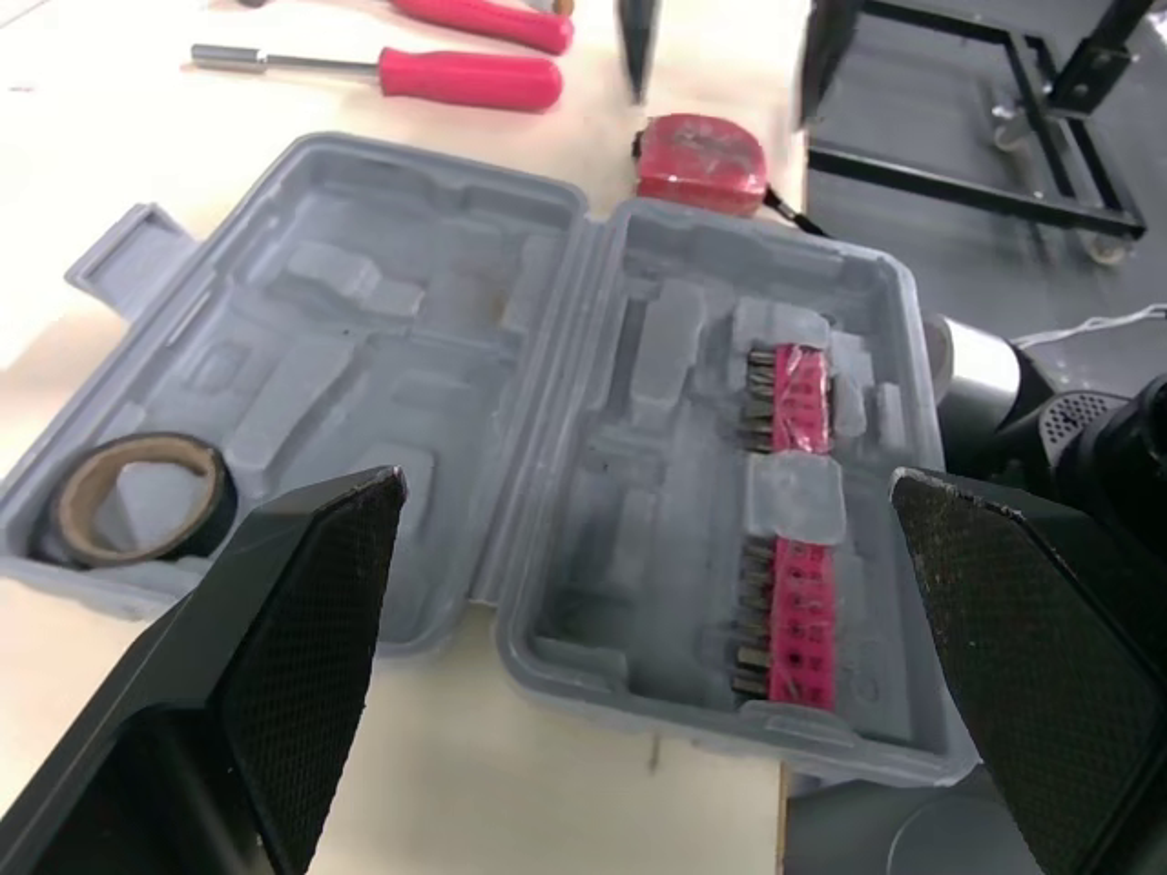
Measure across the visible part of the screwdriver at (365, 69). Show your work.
Physical size ≈ 18.1 cm
Endpoints: (191, 53), (560, 88)
Size in the image = √((560 − 191)² + (88 − 53)²) = 371 px
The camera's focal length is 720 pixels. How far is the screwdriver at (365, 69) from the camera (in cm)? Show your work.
Distance from the camera = focal length × physical size / size in the image = 720 × 18.1 / 371 = 35.1 cm
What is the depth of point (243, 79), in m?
0.347
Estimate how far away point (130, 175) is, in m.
0.289
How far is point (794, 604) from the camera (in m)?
0.188
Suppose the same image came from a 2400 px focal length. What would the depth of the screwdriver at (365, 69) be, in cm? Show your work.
Distance from the camera = focal length × physical size / size in the image = 2400 × 18.1 / 371 = 117.1 cm
